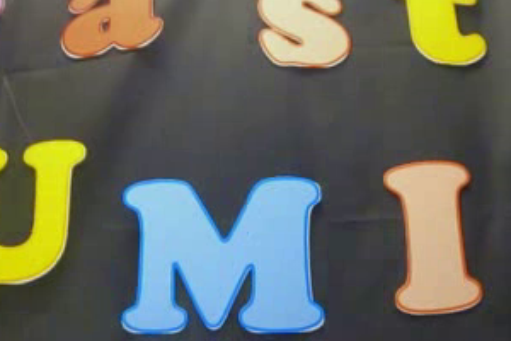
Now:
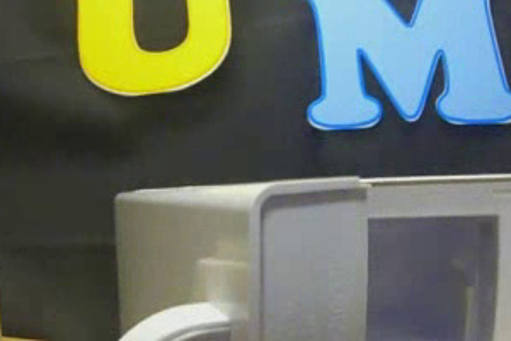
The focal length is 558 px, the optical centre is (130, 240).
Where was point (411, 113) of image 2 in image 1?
[214, 322]
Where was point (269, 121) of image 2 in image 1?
[92, 319]
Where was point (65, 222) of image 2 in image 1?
out of view
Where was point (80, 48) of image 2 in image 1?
out of view
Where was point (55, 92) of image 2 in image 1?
out of view
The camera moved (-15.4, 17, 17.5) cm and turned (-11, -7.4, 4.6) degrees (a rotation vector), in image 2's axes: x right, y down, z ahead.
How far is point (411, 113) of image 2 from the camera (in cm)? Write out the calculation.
In image 1: (214, 322)
Lens distortion: too large to triangulate
Depth by eye ≈ 72.7 cm
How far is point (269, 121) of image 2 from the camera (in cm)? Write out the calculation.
In image 1: (92, 319)
Lens distortion: too large to triangulate
Depth by eye ≈ 81.1 cm
